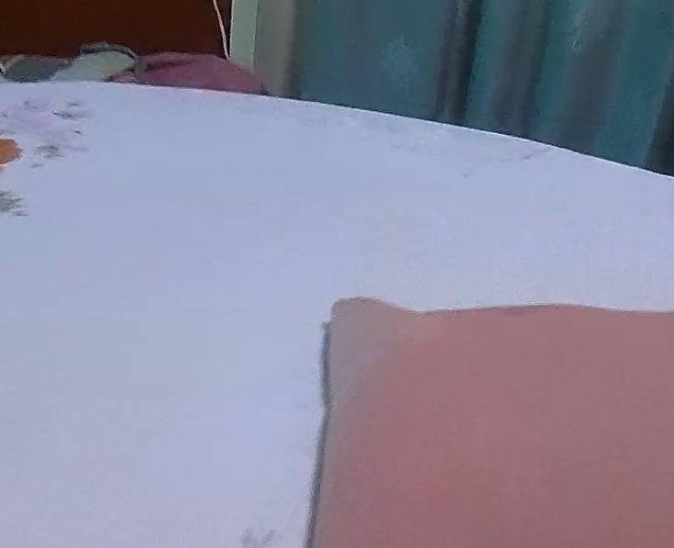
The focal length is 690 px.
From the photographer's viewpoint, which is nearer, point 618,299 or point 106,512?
point 106,512

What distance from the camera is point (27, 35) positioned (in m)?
1.368

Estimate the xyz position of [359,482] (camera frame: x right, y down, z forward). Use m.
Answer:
(0.007, 0.066, 0.210)

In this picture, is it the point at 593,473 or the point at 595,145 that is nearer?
the point at 593,473

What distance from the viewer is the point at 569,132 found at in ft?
4.156

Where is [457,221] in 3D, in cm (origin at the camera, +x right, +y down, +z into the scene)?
(6.6, -3.0, 37.3)

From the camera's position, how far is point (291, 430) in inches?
9.13

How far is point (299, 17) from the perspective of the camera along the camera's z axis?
4.303 feet

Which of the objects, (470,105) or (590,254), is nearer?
(590,254)

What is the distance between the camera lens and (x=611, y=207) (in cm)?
41.9

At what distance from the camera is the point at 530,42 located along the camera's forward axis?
1202 millimetres

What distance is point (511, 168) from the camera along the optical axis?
44.8 centimetres

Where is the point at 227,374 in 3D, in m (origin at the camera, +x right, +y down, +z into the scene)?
(-0.041, 0.037, 0.254)

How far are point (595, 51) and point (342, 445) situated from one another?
3.832 ft

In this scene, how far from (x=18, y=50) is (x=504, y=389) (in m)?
1.493

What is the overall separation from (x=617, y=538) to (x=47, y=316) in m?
0.241

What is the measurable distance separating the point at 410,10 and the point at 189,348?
108.3 cm

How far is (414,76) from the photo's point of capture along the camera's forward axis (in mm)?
1255

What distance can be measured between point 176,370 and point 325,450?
0.069 m

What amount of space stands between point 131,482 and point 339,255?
16.1 cm

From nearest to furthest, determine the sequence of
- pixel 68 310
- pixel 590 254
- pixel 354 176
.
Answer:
1. pixel 68 310
2. pixel 590 254
3. pixel 354 176

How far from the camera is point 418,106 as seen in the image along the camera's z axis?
4.201ft

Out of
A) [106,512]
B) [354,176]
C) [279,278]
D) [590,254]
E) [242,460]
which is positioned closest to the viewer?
[106,512]
